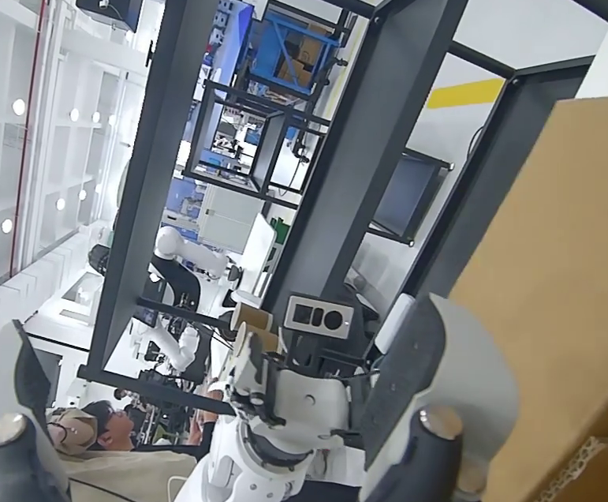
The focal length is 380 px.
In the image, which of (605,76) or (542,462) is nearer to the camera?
(542,462)

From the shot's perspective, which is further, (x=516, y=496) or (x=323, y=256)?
(x=323, y=256)

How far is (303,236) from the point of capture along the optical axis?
2.872 feet

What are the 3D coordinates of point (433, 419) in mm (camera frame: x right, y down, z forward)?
(24, 32, 75)

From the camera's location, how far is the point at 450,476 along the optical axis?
7.0 centimetres

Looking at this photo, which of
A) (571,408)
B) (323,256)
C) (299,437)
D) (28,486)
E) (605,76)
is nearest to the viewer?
(28,486)

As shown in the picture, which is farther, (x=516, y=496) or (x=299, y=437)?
(x=299, y=437)

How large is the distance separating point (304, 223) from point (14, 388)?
0.81 metres

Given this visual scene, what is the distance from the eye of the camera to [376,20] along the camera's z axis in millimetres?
808

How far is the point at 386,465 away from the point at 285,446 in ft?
0.81

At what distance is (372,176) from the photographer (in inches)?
23.11

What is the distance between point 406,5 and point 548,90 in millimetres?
344

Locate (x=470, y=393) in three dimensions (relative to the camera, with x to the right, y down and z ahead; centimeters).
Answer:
(3.3, 2.9, 8.1)

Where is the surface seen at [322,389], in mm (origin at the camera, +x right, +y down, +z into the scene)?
(12, 103, 279)

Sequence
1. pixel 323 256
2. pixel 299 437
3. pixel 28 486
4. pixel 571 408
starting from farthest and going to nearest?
1. pixel 323 256
2. pixel 299 437
3. pixel 571 408
4. pixel 28 486

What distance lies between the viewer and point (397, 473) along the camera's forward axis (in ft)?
0.23

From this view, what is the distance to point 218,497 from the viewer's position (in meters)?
0.37

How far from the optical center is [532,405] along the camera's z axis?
18.5cm

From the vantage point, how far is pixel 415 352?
9.3 centimetres

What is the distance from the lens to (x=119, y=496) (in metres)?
0.77

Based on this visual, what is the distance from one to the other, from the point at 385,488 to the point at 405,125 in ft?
1.82

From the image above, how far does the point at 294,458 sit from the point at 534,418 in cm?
20.1

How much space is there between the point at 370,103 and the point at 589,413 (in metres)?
0.63
